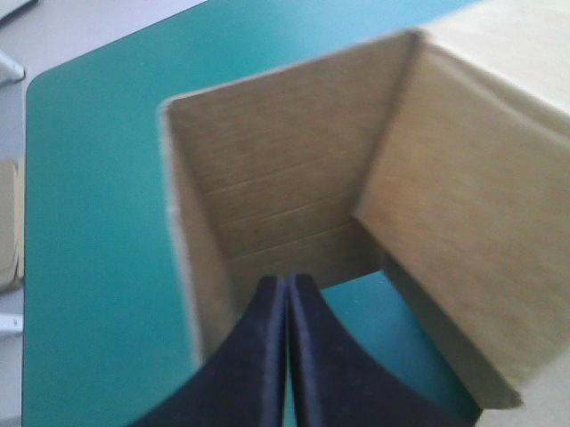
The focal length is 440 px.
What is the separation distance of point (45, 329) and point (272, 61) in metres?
0.393

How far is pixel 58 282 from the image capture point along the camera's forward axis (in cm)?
50.3

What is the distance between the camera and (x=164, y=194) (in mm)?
501

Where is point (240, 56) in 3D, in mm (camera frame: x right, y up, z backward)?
(-51, 166, -540)

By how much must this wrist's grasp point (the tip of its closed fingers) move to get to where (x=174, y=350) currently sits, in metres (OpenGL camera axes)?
(-0.106, -0.124, -0.312)

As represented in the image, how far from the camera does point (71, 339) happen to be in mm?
471

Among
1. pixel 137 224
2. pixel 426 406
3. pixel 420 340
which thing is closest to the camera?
pixel 426 406

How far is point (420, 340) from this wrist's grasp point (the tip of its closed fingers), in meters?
0.280

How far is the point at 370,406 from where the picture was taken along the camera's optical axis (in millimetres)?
62

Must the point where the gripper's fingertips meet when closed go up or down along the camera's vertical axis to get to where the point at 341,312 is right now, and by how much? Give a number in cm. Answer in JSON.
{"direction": "down", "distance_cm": 7.6}

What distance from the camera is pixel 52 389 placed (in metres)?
0.455

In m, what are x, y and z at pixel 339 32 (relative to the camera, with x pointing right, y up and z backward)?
(0.067, 0.183, -0.506)

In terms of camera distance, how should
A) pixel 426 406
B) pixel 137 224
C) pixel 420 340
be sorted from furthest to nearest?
1. pixel 137 224
2. pixel 420 340
3. pixel 426 406

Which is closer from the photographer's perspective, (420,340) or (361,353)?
(361,353)

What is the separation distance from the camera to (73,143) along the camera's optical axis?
57.4cm

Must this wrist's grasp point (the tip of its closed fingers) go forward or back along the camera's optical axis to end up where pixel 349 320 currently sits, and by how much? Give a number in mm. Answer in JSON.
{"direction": "forward", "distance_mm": 266}

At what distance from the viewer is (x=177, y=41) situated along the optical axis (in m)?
0.582

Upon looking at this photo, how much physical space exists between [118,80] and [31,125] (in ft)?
0.463

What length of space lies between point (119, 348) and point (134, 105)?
29.4 centimetres

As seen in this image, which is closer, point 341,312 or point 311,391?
point 311,391

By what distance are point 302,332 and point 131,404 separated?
0.406m

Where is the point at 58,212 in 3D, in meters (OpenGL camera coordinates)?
(-0.272, -0.025, -0.541)

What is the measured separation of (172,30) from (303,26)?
0.606 ft

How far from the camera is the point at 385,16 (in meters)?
0.494

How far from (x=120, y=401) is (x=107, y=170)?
26.2 centimetres

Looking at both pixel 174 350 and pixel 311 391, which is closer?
pixel 311 391

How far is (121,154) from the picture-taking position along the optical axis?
1.780 feet
